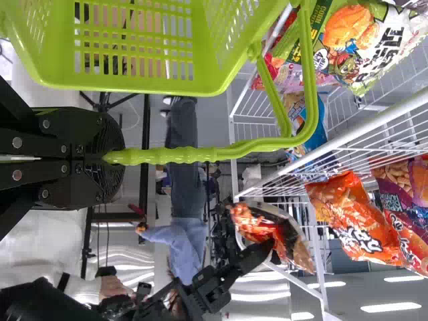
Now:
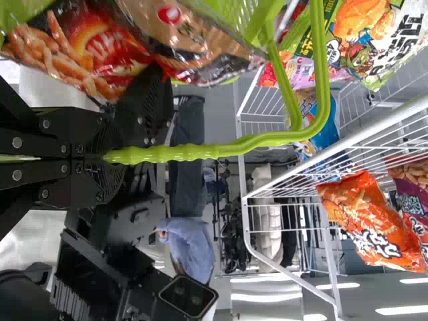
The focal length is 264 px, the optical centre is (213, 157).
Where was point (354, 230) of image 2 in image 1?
[340, 227]
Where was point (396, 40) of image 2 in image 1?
[379, 50]
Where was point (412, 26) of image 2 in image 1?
[394, 38]
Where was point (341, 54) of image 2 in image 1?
[329, 62]
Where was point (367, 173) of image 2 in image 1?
[352, 173]
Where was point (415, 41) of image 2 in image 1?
[397, 51]
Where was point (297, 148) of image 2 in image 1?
[287, 149]
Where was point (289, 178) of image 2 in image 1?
[278, 178]
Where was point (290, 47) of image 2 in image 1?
[282, 53]
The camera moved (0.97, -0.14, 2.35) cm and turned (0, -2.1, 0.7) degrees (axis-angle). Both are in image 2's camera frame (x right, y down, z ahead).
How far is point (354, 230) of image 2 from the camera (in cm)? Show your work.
In image 1: (340, 227)
Lens distortion: small
Corrected for the turn = (340, 227) rotated by (0, 2.1, -0.7) degrees = (353, 227)
Shift in y = 227 - 230 = -3 px, too small to triangulate
Depth ~ 54.2 cm
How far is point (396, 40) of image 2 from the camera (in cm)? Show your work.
In image 1: (379, 50)
Lens distortion: small
Corrected for the turn = (379, 50) rotated by (0, 2.1, -0.7) degrees = (391, 45)
Shift in x = 391 - 396 = -5 px, too small to triangulate
Depth ~ 42.2 cm
